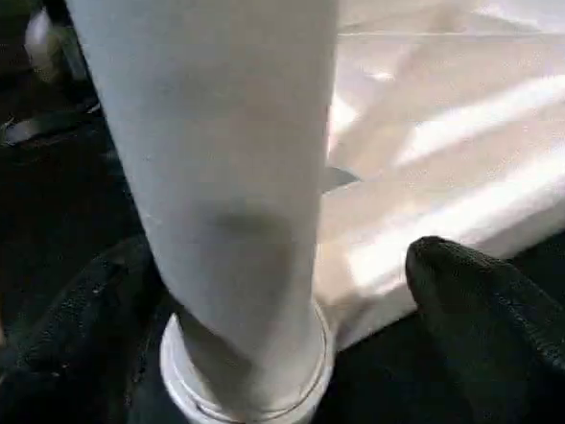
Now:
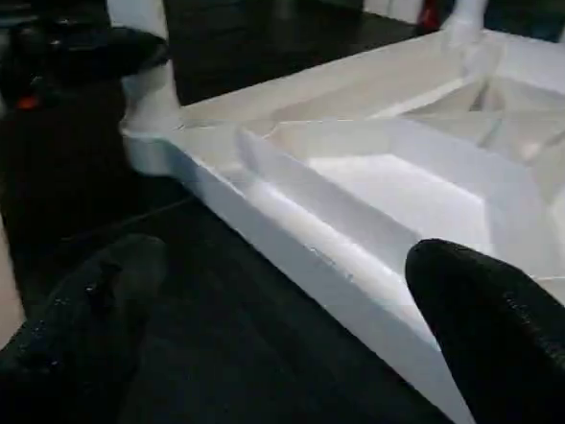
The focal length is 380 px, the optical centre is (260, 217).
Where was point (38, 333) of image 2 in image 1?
on the gripper
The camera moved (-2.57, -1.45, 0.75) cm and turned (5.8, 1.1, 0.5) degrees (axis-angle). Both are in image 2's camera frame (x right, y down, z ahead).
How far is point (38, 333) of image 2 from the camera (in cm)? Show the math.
Same point in image 1: it moves with the camera, so can't triangulate
Estimated depth ≈ 5.8 cm
